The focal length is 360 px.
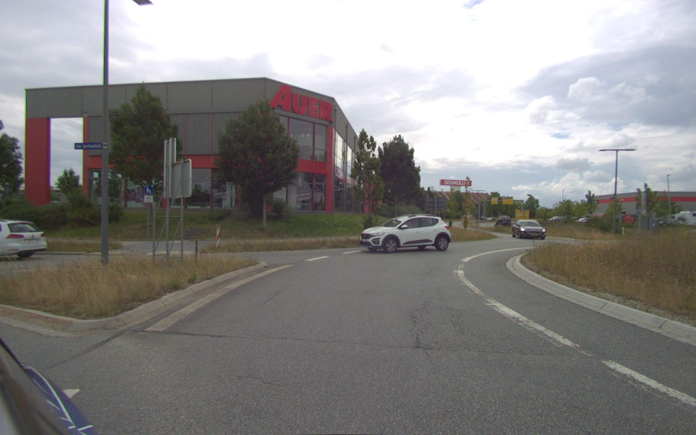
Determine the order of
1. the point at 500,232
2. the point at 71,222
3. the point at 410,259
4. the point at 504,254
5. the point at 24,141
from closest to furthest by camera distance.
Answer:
the point at 410,259 → the point at 504,254 → the point at 71,222 → the point at 24,141 → the point at 500,232

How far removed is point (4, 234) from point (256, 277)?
10.1 meters

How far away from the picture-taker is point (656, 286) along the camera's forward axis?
6.10m

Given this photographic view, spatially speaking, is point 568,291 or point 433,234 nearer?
point 568,291

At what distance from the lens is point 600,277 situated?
6.99 m

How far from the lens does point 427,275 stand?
936 centimetres

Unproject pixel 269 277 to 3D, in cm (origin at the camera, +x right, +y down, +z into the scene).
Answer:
(-192, 155, 943)

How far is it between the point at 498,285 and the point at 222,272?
6.54 meters

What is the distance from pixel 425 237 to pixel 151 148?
1765cm

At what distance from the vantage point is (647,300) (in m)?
5.83

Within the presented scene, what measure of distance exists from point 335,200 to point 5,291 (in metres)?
30.6

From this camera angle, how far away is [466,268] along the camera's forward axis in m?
10.6

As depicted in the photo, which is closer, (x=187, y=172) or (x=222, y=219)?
(x=187, y=172)

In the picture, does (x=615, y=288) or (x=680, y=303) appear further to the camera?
(x=615, y=288)

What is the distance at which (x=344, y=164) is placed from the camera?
1634 inches

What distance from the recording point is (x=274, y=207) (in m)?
26.8

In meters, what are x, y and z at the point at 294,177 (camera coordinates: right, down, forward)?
(-3.02, -2.32, 22.53)

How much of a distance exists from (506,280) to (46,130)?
40619mm

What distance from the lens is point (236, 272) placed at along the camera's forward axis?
31.0 feet

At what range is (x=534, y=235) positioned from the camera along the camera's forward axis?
26805 mm

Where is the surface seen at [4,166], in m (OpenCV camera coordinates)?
(-24.27, -3.50, 25.97)

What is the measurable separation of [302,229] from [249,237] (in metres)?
4.03

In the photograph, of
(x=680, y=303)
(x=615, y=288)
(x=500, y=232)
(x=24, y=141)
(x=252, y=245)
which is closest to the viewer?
(x=680, y=303)
